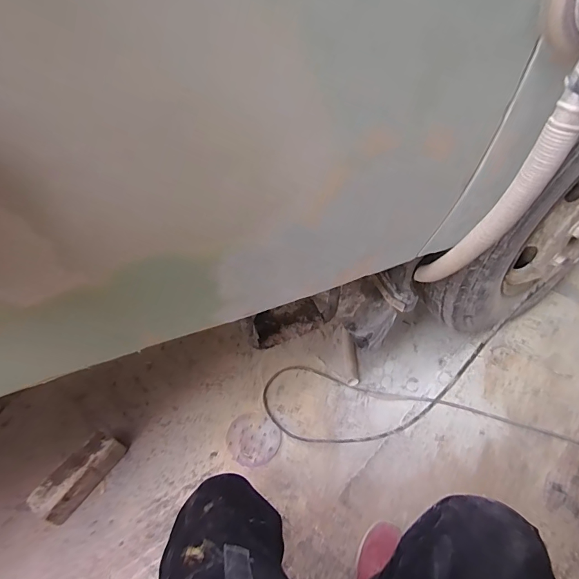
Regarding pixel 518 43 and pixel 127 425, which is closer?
pixel 518 43

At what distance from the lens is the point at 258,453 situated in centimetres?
98.2

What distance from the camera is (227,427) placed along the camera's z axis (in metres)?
1.043

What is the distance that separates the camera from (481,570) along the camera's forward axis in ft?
1.315

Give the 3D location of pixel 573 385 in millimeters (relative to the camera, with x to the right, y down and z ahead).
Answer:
(763, 259, 1040)

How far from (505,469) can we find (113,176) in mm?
1019

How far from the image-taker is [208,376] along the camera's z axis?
45.84 inches

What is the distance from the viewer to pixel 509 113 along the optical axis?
0.430 m

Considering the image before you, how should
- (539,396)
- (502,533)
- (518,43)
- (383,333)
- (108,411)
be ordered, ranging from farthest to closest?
(108,411) → (539,396) → (383,333) → (502,533) → (518,43)

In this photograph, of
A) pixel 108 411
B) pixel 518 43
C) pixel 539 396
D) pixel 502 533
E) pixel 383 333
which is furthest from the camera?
pixel 108 411

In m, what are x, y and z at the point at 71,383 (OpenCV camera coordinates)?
(-0.672, 0.289, 1.193)

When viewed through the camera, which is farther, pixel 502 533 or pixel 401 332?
pixel 401 332

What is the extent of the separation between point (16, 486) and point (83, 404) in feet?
0.838

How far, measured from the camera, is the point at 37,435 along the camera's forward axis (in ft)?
3.691

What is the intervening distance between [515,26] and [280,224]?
28.1 centimetres

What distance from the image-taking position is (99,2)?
0.259 m

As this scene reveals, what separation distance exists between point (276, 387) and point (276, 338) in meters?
0.403

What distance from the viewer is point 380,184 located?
1.489 ft

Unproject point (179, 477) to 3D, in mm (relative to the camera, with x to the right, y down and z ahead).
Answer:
(-279, 478, 985)

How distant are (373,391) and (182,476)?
1.776 ft

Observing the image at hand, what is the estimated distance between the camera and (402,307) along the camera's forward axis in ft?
2.650

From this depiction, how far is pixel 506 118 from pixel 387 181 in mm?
144
